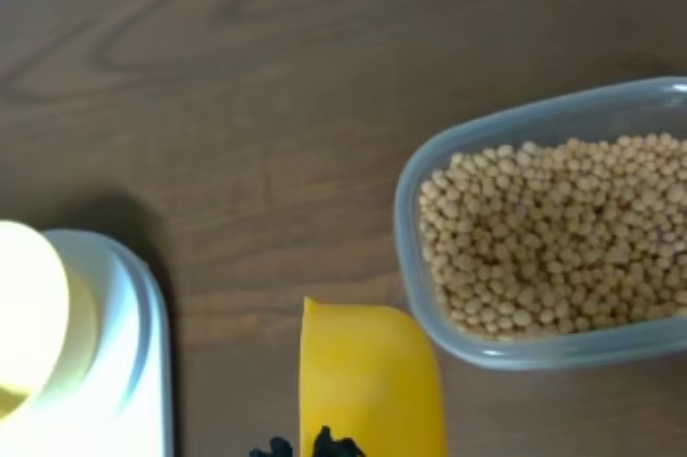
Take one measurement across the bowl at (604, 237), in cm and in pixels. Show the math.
True size ≈ 12.2 cm
Edge pixels: (576, 95), (629, 360)
Apparent size = √((629 − 576)² + (360 − 95)²) = 270 px
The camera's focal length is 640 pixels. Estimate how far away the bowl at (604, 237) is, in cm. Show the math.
Depth = focal length × true size ÷ apparent size = 640 × 12.2 ÷ 270 = 28.9 cm
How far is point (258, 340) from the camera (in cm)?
38.0
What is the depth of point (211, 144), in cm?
43.5
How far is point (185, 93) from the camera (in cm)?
45.6
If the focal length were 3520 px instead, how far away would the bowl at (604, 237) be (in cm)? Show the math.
Depth = focal length × true size ÷ apparent size = 3520 × 12.2 ÷ 270 = 159.1 cm
